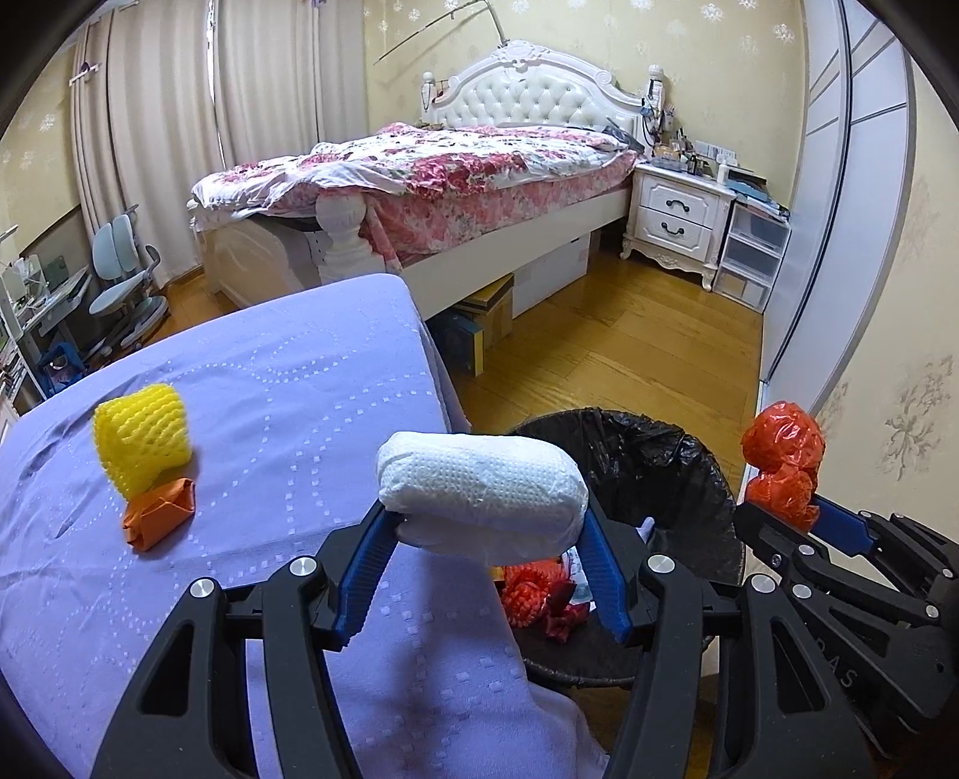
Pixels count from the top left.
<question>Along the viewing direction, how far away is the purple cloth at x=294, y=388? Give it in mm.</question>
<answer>approximately 215 millimeters</answer>
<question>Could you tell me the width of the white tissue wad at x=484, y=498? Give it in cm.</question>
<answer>approximately 5.6 centimeters</answer>
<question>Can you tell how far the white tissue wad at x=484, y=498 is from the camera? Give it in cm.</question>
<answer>approximately 9.1 centimeters</answer>
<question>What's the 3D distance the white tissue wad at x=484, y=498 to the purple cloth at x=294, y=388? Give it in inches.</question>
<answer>approximately 7.0 inches</answer>
